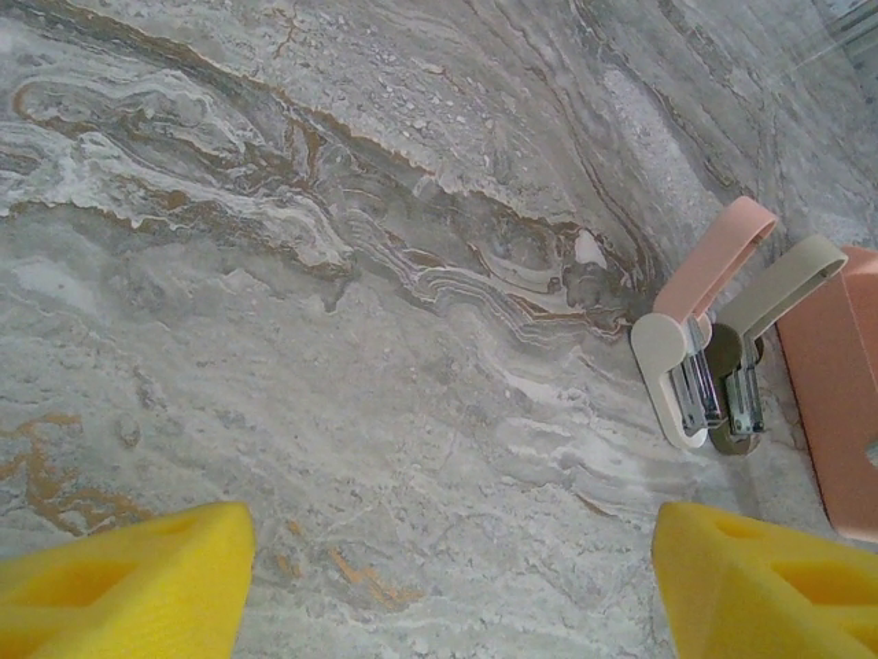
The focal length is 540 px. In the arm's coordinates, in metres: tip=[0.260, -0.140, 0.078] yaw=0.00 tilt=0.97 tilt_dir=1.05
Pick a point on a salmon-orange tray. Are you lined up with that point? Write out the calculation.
Salmon-orange tray: at (840, 397)
Spot straight below the gripper: (309, 530)
Offset right in the picture ≈ 0.307 m
Offset up in the picture ≈ 0.072 m
Picture right, in the arm's axes = (cos(yaw), sin(yaw)) = (cos(0.00), sin(0.00)) = (1.000, 0.000)
Picture up, in the arm's axes = (-sin(yaw), cos(yaw)) = (0.000, 1.000)
Move = offset right × picture right + offset up × picture up = 0.307 × (1.000, 0.000) + 0.072 × (0.000, 1.000) = (0.307, 0.072) m
New position = tip + move = (0.260, -0.140) + (0.307, 0.072) = (0.567, -0.068) m
Length of the move = √(0.307² + 0.072²) = 0.315 m
Lined up (within 0.02 m)? 0.315 ≥ 0.02, so no
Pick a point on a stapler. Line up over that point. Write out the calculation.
Stapler: at (693, 360)
Spot straight below the gripper: (309, 530)
Offset right in the picture ≈ 0.163 m
Offset up in the picture ≈ 0.071 m
Picture right, in the arm's axes = (cos(yaw), sin(yaw)) = (cos(0.00), sin(0.00)) = (1.000, 0.000)
Picture up, in the arm's axes = (-sin(yaw), cos(yaw)) = (0.000, 1.000)
Move = offset right × picture right + offset up × picture up = 0.163 × (1.000, 0.000) + 0.071 × (0.000, 1.000) = (0.163, 0.071) m
New position = tip + move = (0.260, -0.140) + (0.163, 0.071) = (0.423, -0.069) m
Length of the move = √(0.163² + 0.071²) = 0.178 m
Lined up before moving (within 0.02 m)? 0.178 ≥ 0.02, so no
